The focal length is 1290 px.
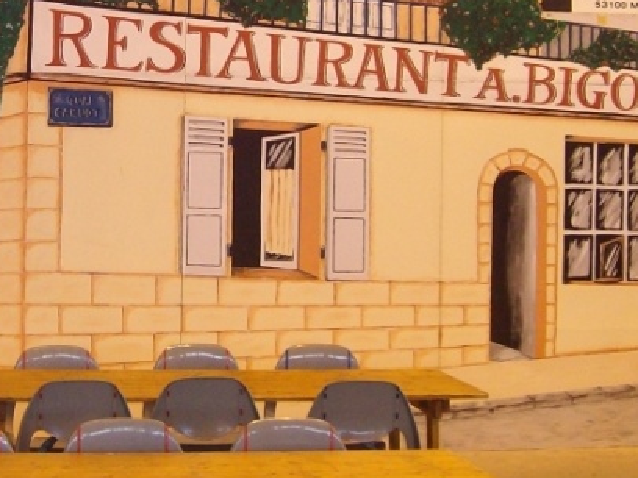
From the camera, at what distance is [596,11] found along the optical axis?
7419 millimetres

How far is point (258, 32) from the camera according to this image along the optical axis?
6.93 metres

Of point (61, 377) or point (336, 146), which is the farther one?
point (336, 146)

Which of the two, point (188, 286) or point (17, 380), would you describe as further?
point (188, 286)

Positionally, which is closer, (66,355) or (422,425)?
(66,355)

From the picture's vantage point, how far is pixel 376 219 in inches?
285

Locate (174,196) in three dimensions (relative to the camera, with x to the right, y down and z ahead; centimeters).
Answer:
(-77, -23, 682)

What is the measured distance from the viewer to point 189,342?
22.6ft

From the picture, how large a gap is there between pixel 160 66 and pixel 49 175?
0.83 metres

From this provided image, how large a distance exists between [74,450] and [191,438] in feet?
3.17

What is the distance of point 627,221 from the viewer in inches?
302

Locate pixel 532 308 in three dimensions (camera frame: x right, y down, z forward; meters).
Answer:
(1.19, 0.38, 7.56)

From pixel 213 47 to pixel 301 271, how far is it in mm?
1315

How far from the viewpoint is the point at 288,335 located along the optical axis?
279 inches

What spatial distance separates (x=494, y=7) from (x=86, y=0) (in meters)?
2.33

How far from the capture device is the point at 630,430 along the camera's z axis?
25.3ft

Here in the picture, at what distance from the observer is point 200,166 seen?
22.5 feet

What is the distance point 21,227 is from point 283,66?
65.9 inches

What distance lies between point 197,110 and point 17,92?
3.18 feet

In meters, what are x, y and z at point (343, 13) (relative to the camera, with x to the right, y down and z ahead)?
(0.13, -1.24, 7.08)

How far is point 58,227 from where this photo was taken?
6.62 metres
